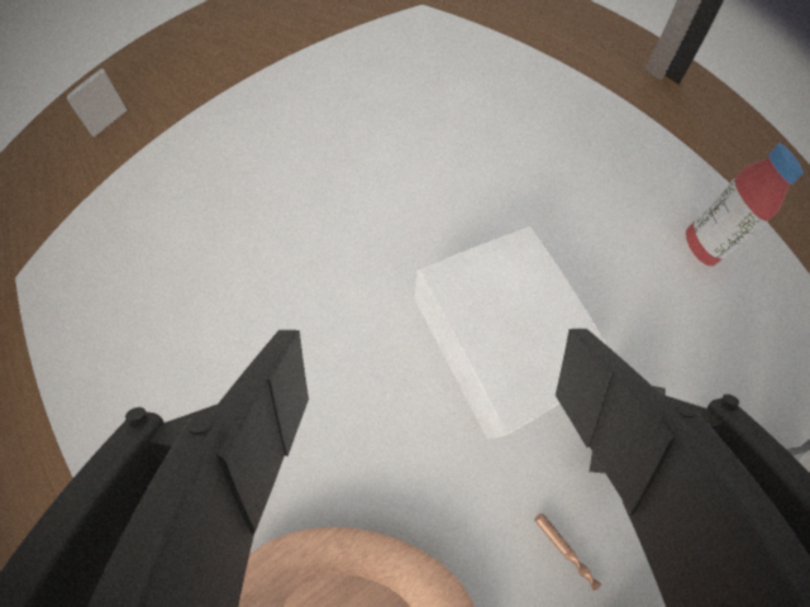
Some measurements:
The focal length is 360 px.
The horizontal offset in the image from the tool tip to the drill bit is 8.5 cm right.
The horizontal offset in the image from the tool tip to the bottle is 25.9 cm right.
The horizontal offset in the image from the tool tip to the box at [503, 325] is 4.3 cm right.
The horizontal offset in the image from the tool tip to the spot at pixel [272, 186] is 11.6 cm left.
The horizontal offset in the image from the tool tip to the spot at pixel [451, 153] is 3.2 cm right.
